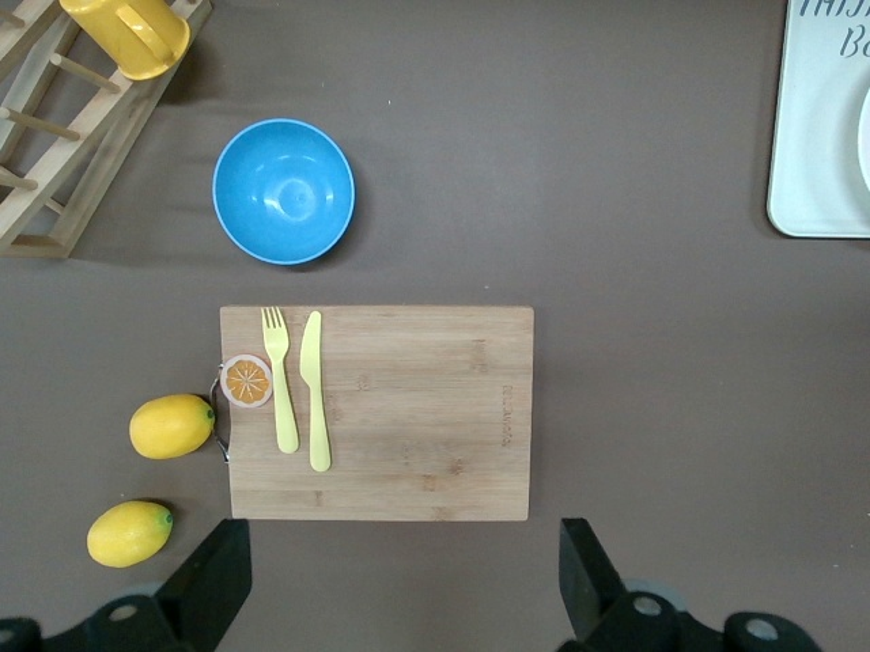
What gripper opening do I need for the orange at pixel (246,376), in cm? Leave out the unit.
5.4
